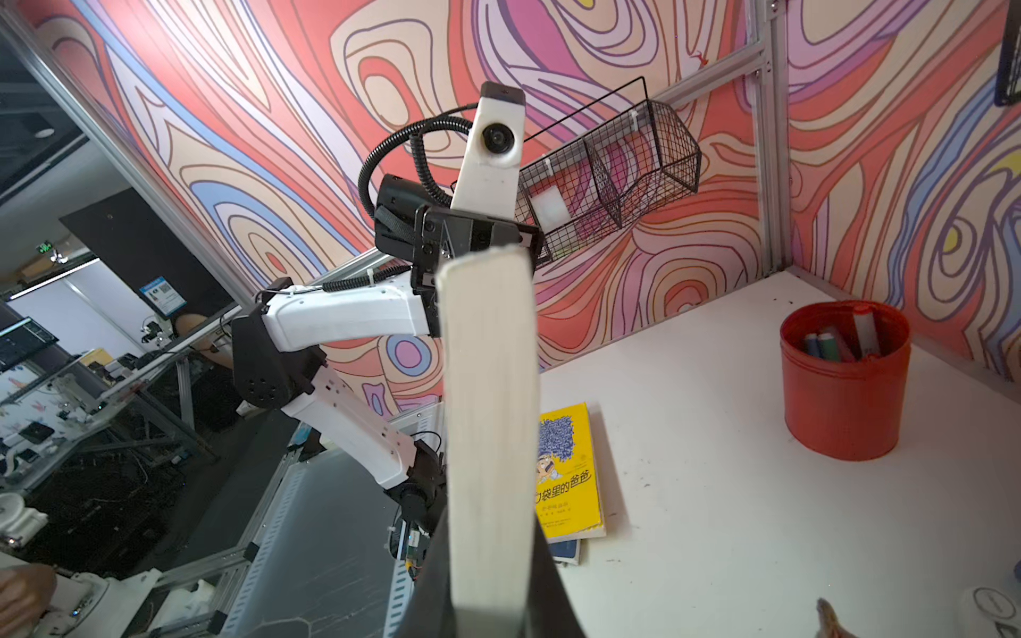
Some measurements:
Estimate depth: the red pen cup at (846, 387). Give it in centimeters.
Roughly 39 centimeters
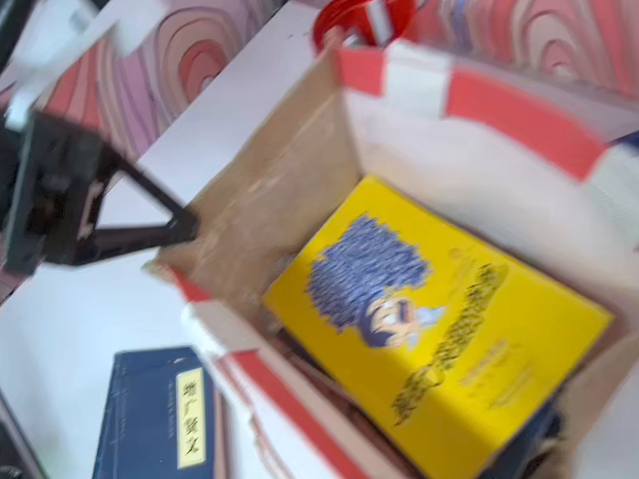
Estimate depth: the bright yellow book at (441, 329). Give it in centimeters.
Roughly 31 centimeters
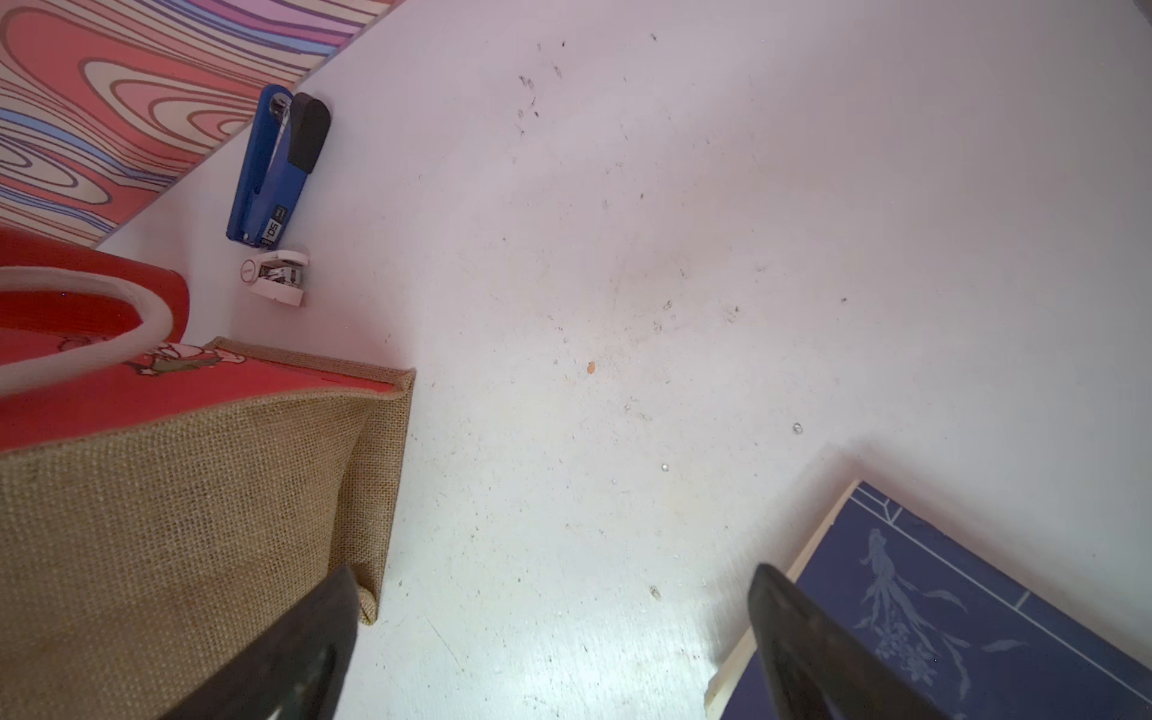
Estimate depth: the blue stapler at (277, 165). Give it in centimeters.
Roughly 40 centimeters
